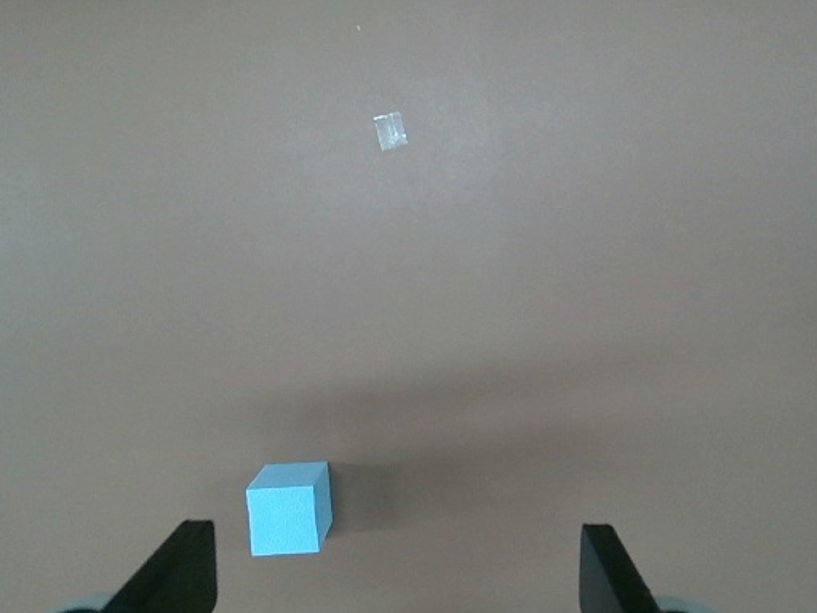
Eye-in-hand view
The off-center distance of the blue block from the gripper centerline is 11.6 cm left.
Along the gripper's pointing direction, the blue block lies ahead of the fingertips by 35.1 cm.
